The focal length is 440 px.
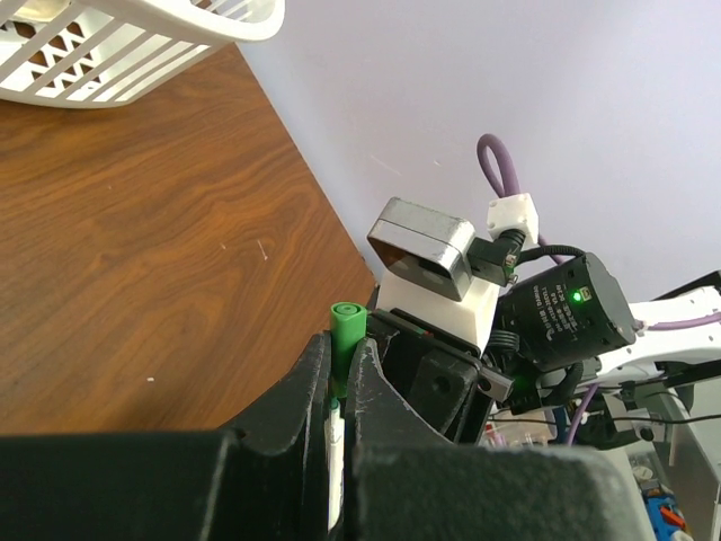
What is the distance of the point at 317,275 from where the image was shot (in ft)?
1.96

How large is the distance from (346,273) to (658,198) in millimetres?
473

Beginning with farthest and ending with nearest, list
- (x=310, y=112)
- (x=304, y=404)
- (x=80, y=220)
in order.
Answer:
(x=310, y=112), (x=80, y=220), (x=304, y=404)

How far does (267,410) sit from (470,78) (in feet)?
2.14

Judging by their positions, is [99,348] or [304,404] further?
[99,348]

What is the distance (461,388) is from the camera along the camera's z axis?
184mm

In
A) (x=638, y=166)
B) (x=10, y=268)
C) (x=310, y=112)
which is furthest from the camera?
(x=310, y=112)

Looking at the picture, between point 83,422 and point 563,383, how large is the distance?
1.052ft

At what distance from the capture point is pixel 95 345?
0.992ft

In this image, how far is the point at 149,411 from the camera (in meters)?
0.32

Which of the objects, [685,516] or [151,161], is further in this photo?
[685,516]

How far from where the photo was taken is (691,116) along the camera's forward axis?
22.83 inches

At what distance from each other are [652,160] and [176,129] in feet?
2.05

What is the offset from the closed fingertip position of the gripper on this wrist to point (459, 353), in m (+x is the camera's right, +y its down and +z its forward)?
(0.049, 0.011, 0.049)

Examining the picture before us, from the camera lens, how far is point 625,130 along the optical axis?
0.61 meters

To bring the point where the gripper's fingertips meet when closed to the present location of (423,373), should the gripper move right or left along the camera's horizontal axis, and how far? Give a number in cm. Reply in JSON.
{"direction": "right", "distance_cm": 3.2}

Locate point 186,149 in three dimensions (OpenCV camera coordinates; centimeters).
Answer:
(-19.0, -13.1, 45.9)

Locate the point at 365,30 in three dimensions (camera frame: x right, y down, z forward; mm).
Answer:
(-3, -358, 643)

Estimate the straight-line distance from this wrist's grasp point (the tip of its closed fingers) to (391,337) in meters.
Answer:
0.06

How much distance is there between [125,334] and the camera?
0.33m

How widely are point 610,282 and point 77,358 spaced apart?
1.109ft

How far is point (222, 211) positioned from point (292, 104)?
0.33 metres

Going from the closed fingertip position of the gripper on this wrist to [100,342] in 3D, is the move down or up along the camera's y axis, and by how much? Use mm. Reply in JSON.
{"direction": "down", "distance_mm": 23}

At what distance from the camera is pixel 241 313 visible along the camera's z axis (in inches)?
17.38

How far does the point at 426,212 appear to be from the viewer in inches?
7.32

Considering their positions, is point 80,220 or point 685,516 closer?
point 80,220

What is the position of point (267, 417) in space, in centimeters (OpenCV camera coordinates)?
(-1.8, 2.6, 8.0)
